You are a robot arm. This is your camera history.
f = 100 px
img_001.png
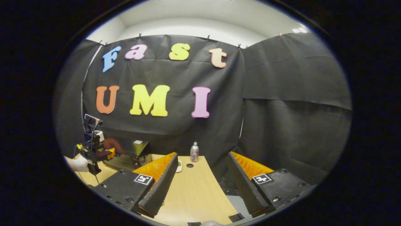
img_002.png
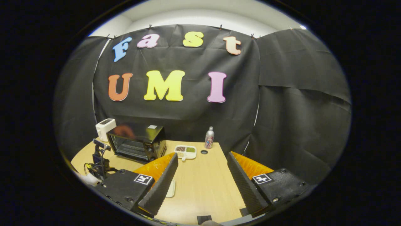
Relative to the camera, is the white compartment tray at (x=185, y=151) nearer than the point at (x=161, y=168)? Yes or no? no
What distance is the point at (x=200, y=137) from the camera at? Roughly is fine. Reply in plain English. The point at (x=200, y=137) has a depth from the camera of 87 centimeters.
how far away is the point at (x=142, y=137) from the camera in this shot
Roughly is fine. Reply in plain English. The range from the camera to the point at (x=142, y=137) is 45 centimeters.
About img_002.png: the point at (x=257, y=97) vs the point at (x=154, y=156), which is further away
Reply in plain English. Depth comparison of the point at (x=257, y=97) and the point at (x=154, y=156): the farther is the point at (x=257, y=97).
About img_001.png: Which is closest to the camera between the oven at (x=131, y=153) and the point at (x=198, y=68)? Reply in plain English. Measured from the camera, the closer of the oven at (x=131, y=153) and the point at (x=198, y=68) is the oven at (x=131, y=153).
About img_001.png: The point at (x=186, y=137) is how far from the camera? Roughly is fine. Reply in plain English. The distance from the camera to the point at (x=186, y=137) is 84 centimeters.
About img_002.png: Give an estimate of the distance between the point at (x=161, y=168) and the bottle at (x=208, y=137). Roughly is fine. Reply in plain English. The bottle at (x=208, y=137) lies at a distance from the point at (x=161, y=168) of about 62 centimeters.
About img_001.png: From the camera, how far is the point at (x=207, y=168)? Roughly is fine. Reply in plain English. In camera coordinates, the point at (x=207, y=168) has a depth of 61 centimeters.
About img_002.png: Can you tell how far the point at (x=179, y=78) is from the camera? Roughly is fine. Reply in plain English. Seen from the camera, the point at (x=179, y=78) lies at a depth of 78 centimeters.
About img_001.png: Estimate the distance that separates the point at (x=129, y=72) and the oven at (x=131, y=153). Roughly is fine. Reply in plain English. The actual distance between the point at (x=129, y=72) and the oven at (x=131, y=153) is close to 82 centimeters.
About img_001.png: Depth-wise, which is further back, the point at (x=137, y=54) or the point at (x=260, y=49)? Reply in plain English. For the point at (x=137, y=54) versus the point at (x=260, y=49), the deeper object is the point at (x=137, y=54).
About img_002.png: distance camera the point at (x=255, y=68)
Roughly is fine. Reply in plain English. The depth of the point at (x=255, y=68) is 75 centimeters.
